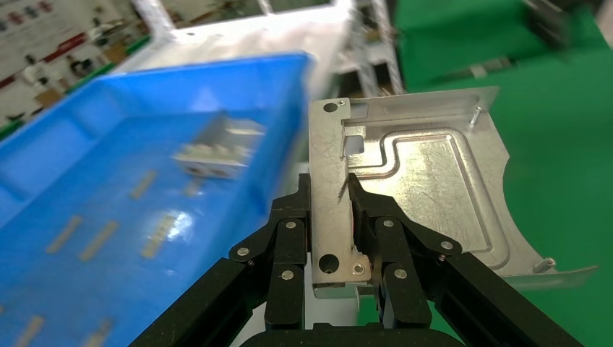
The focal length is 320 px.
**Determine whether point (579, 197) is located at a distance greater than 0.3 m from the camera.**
yes

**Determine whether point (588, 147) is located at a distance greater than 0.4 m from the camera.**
yes

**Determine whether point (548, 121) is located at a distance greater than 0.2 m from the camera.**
yes

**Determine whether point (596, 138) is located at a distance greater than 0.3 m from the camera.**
yes

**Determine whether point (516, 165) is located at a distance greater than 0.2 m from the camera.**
yes

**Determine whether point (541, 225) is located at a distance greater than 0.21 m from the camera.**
yes

